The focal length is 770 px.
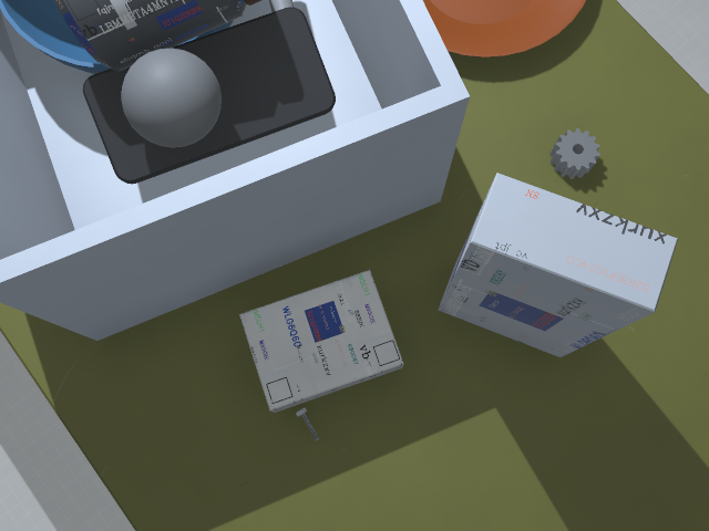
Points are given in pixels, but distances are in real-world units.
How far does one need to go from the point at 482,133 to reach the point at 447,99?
0.608 feet

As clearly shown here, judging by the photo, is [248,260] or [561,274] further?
[248,260]

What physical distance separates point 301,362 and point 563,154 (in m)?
0.233

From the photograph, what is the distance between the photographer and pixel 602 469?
510mm

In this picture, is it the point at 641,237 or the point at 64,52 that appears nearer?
the point at 641,237

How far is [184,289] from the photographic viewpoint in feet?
1.652

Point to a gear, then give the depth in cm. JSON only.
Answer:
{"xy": [574, 154], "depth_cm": 54.1}

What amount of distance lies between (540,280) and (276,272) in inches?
8.84

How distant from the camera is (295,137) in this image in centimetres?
56.4

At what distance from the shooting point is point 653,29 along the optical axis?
137.1cm

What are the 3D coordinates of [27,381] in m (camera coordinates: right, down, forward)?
(-0.529, 0.187, 1.249)

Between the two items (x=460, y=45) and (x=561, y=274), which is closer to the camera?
(x=561, y=274)

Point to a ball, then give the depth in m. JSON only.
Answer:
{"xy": [171, 97], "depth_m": 0.423}

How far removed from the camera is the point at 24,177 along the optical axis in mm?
484

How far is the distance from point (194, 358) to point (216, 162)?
0.469 feet

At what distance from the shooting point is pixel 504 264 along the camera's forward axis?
0.373 m

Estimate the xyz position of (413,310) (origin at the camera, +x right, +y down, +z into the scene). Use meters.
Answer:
(0.041, 0.031, 0.538)

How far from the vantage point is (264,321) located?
50.9cm

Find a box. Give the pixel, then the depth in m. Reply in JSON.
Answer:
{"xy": [554, 269], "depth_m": 0.357}

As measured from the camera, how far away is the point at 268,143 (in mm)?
564
